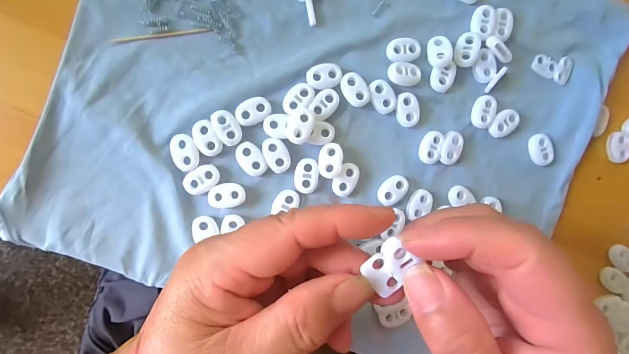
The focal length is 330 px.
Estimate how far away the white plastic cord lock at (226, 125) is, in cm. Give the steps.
Endpoints: (216, 111), (236, 144)
Physical size ≈ 2.4 cm
Size in pixels = √((236 - 216)² + (144 - 111)²) = 39 px
Depth = focal length × physical size / size in pixels = 330 × 2.4 / 39 = 20.3 cm
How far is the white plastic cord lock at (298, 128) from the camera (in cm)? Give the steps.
Endpoints: (300, 108), (300, 144)
Physical size ≈ 2.2 cm
Size in pixels = 144 - 108 = 36 px
Depth = focal length × physical size / size in pixels = 330 × 2.2 / 36 = 20.2 cm
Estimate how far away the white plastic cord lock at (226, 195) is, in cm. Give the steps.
Endpoints: (207, 198), (245, 192)
Physical size ≈ 2.4 cm
Size in pixels = √((245 - 207)² + (198 - 192)²) = 38 px
Depth = focal length × physical size / size in pixels = 330 × 2.4 / 38 = 20.8 cm
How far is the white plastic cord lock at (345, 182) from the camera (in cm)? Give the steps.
Endpoints: (356, 165), (336, 194)
Physical size ≈ 2.3 cm
Size in pixels = √((356 - 336)² + (194 - 165)²) = 35 px
Depth = focal length × physical size / size in pixels = 330 × 2.3 / 35 = 21.7 cm
